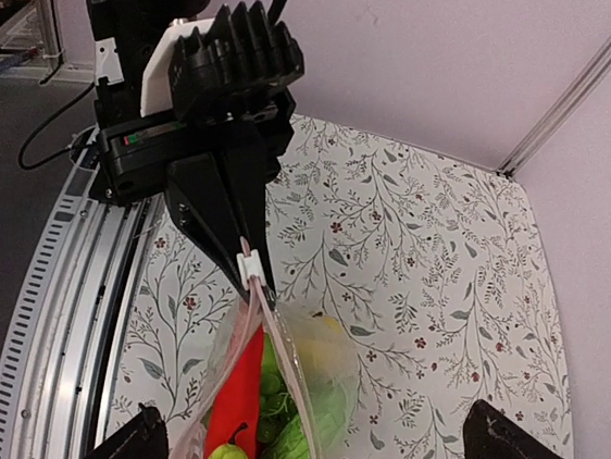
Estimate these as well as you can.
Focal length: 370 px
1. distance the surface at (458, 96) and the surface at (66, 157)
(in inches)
27.9
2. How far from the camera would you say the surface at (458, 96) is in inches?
25.9
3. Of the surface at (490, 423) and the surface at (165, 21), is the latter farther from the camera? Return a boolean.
true
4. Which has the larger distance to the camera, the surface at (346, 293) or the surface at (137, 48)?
surface at (346, 293)
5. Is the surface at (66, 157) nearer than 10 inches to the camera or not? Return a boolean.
false
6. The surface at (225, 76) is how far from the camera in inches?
3.6
